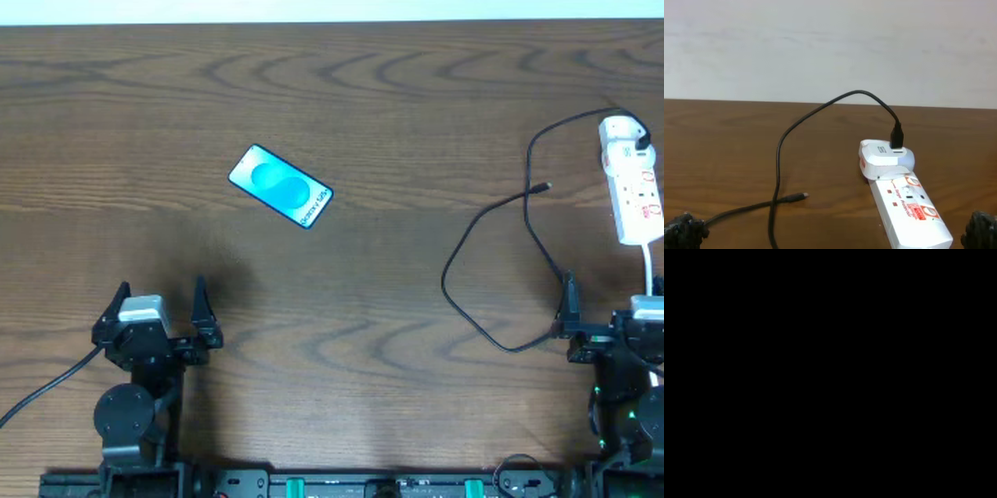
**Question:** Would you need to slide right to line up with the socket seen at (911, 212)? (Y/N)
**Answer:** Y

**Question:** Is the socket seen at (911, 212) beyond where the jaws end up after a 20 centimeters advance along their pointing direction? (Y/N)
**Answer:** N

